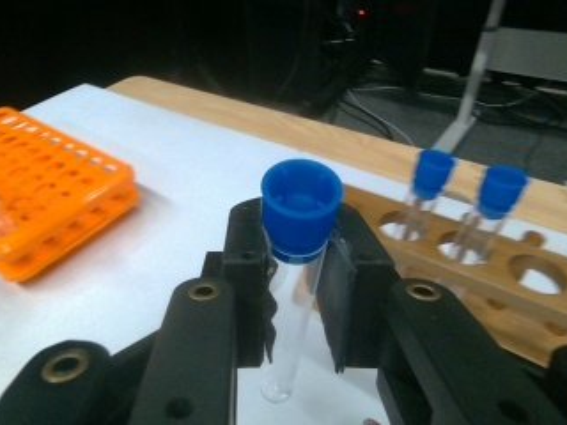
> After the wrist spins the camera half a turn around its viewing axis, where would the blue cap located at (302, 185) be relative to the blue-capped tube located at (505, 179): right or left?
right
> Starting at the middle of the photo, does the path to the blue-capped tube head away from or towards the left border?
away from
